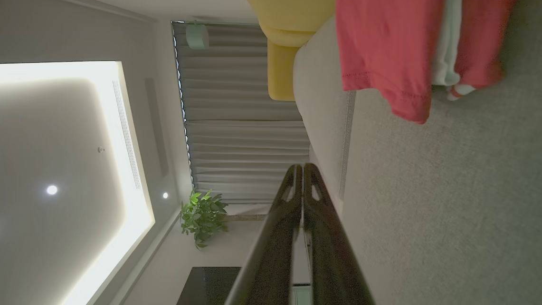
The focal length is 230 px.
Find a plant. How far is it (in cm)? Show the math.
Position in the image: (204, 212)
Opposite edges: (204, 195), (204, 247)
Span in pixels = 247 - 195 = 52 px
Real span ≈ 73.9 cm
Depth = focal length · real span / span in pixels = 230 · 73.9 / 52 = 326.9 cm
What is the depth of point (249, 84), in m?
3.585
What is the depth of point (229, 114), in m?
3.729
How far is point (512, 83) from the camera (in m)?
0.115
